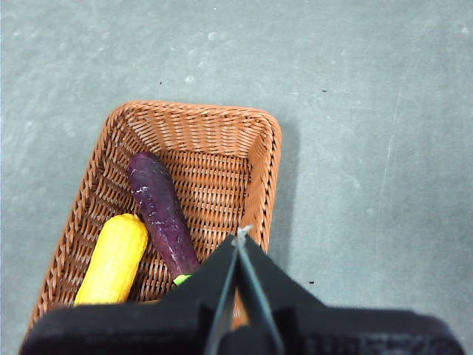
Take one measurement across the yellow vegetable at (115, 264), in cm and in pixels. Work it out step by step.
Physical size ≈ 4.4 cm
Edge pixels: (92, 255), (136, 272)
Size in pixels = √((136 - 92)² + (272 - 255)²) = 47 px
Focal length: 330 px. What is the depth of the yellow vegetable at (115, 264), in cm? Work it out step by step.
Distance from the camera = focal length · physical size / size in pixels = 330 · 4.4 / 47 = 30.9 cm
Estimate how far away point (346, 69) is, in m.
0.449
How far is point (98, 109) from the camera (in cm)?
45.4
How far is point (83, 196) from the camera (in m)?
0.326
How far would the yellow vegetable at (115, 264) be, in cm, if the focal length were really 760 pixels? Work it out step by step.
Distance from the camera = focal length · physical size / size in pixels = 760 · 4.4 / 47 = 71.1 cm
